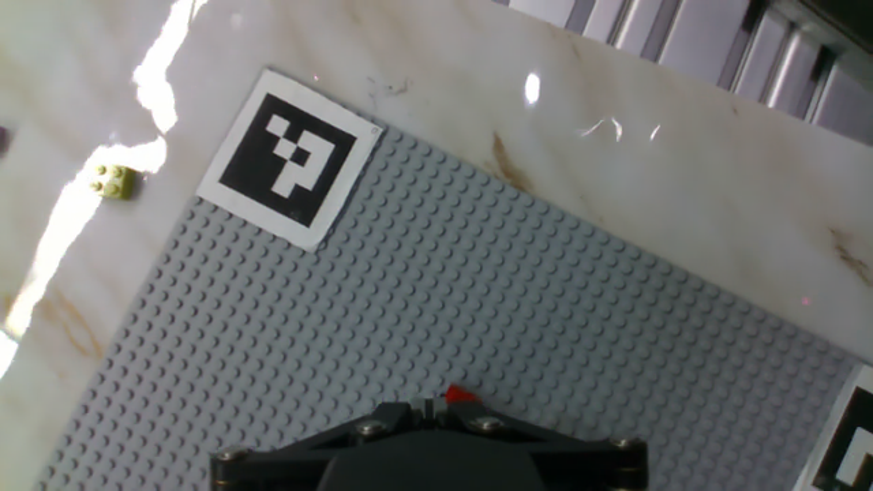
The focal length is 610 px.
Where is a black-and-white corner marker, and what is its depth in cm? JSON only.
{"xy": [292, 156], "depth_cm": 30.1}
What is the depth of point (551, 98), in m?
0.303
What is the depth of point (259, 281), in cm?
29.6
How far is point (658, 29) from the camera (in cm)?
30.7
